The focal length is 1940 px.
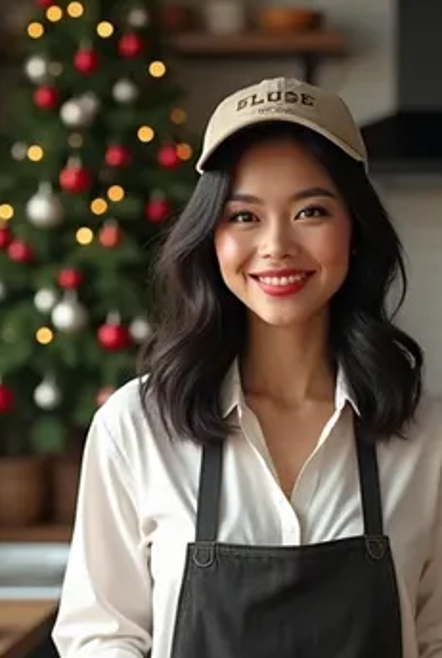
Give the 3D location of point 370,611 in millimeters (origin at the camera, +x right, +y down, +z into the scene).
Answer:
(207, 391, 2667)

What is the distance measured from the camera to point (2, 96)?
20.1ft

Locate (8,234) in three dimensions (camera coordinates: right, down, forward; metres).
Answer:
(-0.58, -0.26, 5.35)

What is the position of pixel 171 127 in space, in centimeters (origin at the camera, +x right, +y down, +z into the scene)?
(-14, -56, 547)

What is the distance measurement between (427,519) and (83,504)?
49 cm

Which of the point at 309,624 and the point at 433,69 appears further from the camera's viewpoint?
the point at 433,69

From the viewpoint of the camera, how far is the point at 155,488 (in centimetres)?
273

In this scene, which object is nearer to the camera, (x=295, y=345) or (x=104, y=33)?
(x=295, y=345)

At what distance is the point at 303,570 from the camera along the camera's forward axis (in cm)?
265

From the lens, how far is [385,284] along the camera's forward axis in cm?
285

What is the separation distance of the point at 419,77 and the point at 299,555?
346 centimetres

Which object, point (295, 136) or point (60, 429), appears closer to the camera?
point (295, 136)

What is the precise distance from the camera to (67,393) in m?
5.42

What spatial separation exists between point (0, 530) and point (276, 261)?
2964 mm

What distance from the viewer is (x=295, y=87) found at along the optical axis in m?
2.66

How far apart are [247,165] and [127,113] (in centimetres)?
274

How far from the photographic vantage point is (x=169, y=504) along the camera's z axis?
2.72m

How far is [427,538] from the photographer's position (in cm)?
277

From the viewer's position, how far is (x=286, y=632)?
2.65m

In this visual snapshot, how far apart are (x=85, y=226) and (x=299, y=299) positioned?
9.07ft

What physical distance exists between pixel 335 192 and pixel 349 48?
3.47m
